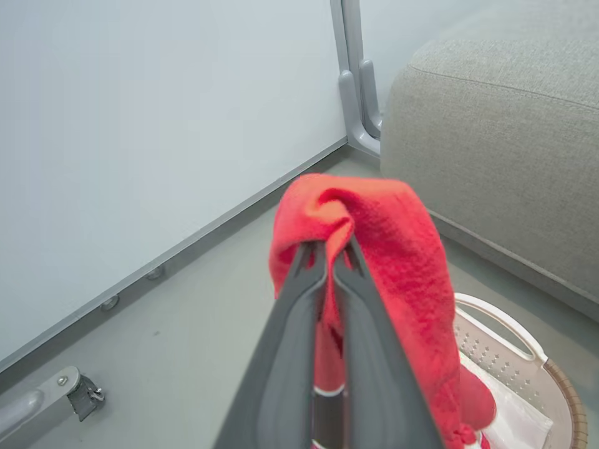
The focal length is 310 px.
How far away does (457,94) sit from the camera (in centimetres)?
37.9

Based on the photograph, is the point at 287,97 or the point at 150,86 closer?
the point at 150,86

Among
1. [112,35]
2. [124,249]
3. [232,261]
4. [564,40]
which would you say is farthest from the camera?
[232,261]

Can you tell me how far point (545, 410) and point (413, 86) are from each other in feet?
1.456

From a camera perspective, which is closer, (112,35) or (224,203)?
(112,35)

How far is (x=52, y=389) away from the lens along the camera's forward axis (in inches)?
19.15

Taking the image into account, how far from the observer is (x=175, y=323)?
2.021ft

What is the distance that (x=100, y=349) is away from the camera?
2.007 ft

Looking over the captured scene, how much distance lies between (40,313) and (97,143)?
32.8 centimetres

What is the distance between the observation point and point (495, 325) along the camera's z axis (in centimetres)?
46.5

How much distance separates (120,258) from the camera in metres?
0.587

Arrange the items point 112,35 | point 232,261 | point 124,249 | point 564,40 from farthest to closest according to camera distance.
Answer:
point 232,261 → point 124,249 → point 112,35 → point 564,40

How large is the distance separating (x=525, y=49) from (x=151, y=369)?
0.754m

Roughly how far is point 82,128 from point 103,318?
0.415 metres

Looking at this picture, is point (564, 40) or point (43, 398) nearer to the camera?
point (564, 40)

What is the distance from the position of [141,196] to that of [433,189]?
1.650 ft

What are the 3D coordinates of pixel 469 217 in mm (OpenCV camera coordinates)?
(257, -11, 438)

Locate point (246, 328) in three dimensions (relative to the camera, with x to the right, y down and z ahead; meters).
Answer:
(-0.099, 0.199, 0.573)

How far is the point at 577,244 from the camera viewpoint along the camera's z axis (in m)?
0.326

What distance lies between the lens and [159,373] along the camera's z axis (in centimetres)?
54.9

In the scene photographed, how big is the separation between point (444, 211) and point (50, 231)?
635 millimetres

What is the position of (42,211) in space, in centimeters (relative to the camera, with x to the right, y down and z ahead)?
(-39.8, -2.0, 47.9)

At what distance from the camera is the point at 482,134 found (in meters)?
0.363
